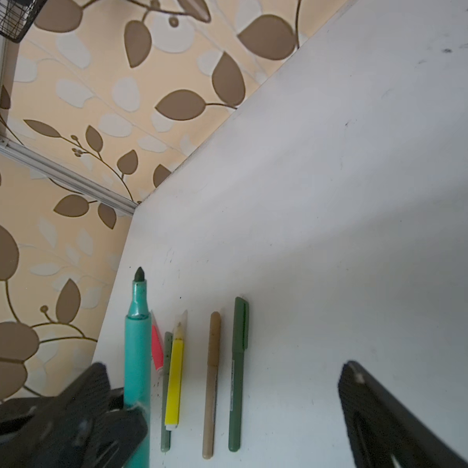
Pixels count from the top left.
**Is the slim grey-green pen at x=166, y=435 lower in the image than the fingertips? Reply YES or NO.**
YES

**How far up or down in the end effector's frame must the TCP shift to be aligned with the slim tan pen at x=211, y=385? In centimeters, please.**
19.8 cm down

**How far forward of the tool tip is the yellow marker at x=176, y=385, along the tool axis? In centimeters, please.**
16.2 cm

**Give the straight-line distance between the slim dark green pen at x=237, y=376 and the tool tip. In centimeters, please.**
20.5 cm

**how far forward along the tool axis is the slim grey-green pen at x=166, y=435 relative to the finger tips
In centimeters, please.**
12.3 cm

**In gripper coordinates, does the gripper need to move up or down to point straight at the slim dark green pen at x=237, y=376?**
down

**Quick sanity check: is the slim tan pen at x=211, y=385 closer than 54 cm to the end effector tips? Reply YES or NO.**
YES

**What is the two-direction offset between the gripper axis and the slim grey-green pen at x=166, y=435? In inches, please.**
2.7 in to the left and 10.8 in down

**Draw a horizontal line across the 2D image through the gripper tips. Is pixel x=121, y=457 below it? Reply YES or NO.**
YES

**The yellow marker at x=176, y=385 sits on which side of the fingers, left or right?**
left

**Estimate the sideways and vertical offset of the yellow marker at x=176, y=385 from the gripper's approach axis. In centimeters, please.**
6.1 cm to the left and 24.0 cm down

